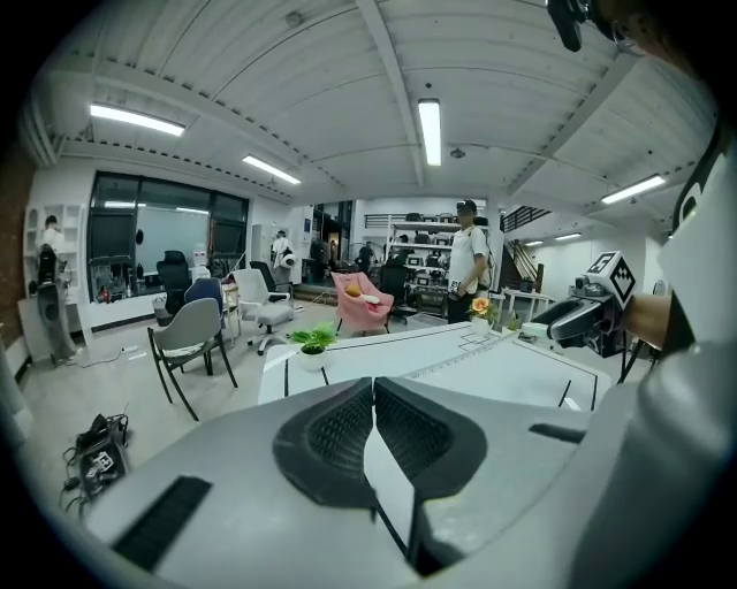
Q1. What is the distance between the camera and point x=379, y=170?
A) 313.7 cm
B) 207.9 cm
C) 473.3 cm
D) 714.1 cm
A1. A) 313.7 cm

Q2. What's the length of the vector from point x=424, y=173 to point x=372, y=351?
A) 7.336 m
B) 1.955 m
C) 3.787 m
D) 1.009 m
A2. C) 3.787 m

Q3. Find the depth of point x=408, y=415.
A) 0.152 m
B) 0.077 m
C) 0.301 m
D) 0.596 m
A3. B) 0.077 m

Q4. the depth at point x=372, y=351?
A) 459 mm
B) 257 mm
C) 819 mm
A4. A) 459 mm

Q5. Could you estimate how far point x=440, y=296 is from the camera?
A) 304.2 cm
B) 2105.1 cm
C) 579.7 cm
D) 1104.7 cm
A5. A) 304.2 cm

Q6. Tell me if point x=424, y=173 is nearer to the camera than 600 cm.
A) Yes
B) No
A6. A) Yes

